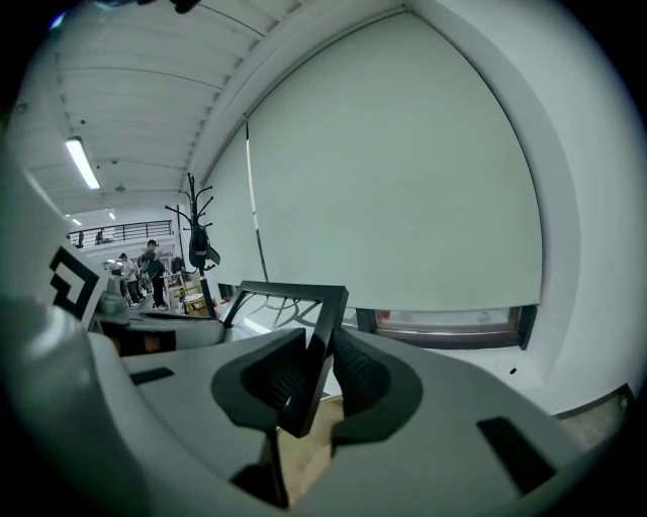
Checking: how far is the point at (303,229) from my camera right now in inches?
37.4 in
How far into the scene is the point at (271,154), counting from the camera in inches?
40.6 in
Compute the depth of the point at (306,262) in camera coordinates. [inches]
38.4 in
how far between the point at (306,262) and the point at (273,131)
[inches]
41.9 in
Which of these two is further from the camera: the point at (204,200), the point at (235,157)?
The point at (204,200)
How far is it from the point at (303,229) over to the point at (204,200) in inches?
96.9 in
